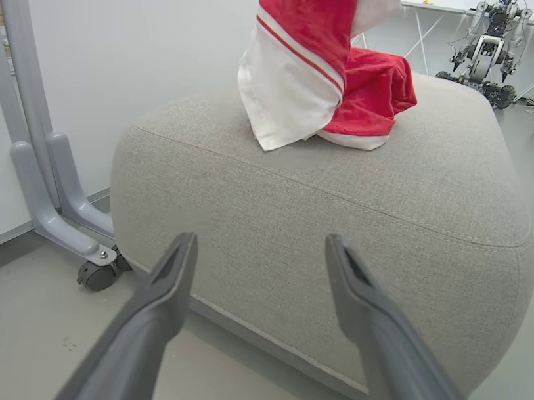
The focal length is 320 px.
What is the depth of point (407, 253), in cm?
29.7
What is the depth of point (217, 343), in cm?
53.5
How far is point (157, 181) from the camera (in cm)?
41.0
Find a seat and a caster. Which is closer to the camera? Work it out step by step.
Seat: at (356, 217), depth ≈ 31.4 cm
Caster: at (92, 274), depth ≈ 57.7 cm
Depths: 31.4 < 57.7
Closer to the camera: seat
